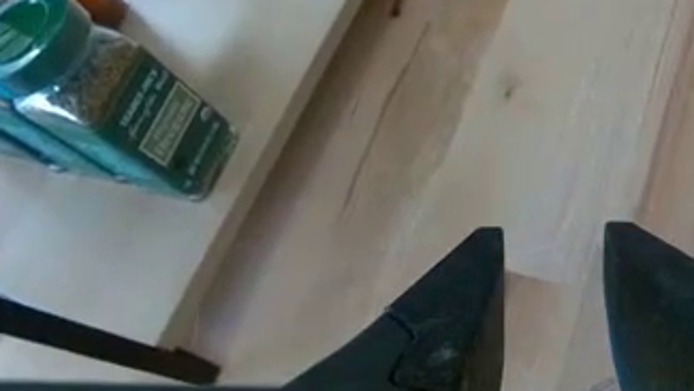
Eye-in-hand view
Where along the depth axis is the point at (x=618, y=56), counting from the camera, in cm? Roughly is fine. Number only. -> 33
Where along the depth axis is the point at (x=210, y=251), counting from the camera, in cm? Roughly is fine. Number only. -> 34
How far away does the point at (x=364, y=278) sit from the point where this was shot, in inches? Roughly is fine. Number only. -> 14
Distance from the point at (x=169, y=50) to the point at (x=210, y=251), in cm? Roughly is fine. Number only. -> 14
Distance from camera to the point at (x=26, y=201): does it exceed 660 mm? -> No.
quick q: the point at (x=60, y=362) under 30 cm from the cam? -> No.
